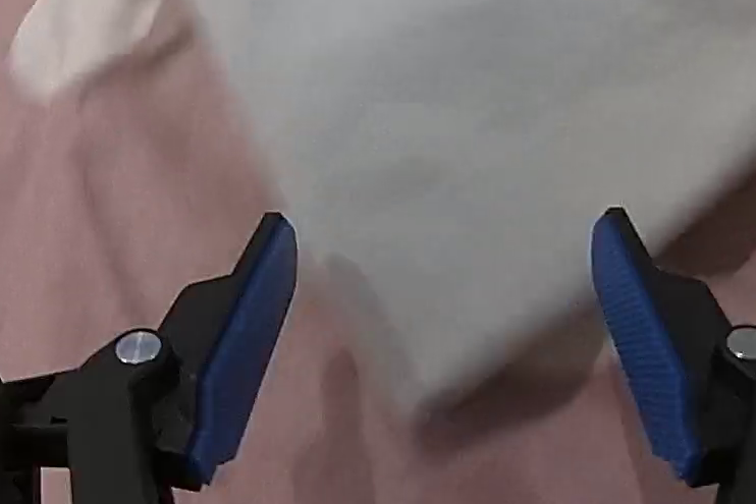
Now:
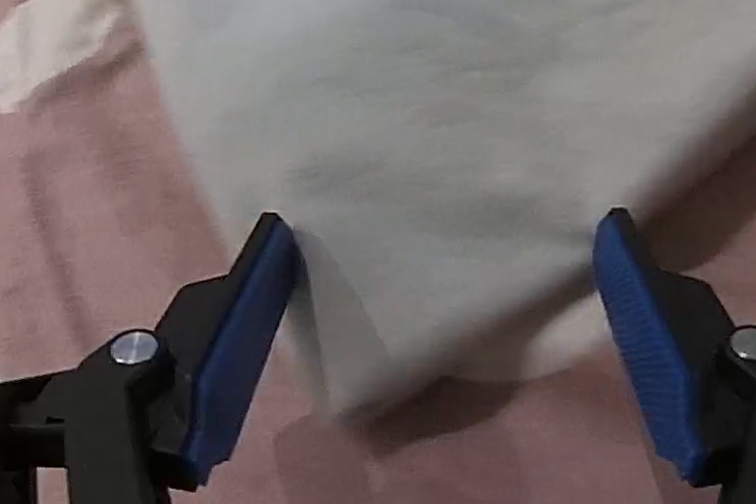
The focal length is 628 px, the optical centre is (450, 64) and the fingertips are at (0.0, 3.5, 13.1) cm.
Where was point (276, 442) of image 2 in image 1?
[297, 441]
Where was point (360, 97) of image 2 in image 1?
[408, 102]
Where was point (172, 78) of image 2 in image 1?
[225, 71]
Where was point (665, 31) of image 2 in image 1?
[703, 63]
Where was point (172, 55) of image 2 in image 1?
[225, 47]
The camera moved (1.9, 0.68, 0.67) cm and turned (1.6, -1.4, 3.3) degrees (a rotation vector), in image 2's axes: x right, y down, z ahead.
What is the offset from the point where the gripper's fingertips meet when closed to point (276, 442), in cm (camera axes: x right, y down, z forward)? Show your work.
Same point in image 1: (297, 441)
Lens distortion: too large to triangulate
Depth by eye: about 10.7 cm
Right of the camera: about -3.5 cm
Down from the camera: about 7.7 cm
From the fingertips = (right, down, depth) - fingertips = (-3.5, 7.7, 10.7) - (0.0, 3.5, 13.1) = (-3.5, 4.2, -2.4) cm
Would closing now pinch that exact spot? no
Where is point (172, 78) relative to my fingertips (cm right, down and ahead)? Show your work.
Same point in image 1: (225, 71)
Lens distortion: too large to triangulate
Depth by eye: about 14.9 cm
Right of the camera: about -7.1 cm
Down from the camera: about 0.4 cm
From the fingertips = (right, down, depth) - fingertips = (-7.1, 0.4, 14.9) - (0.0, 3.5, 13.1) = (-7.1, -3.1, 1.8) cm
Would closing now pinch that exact spot? no
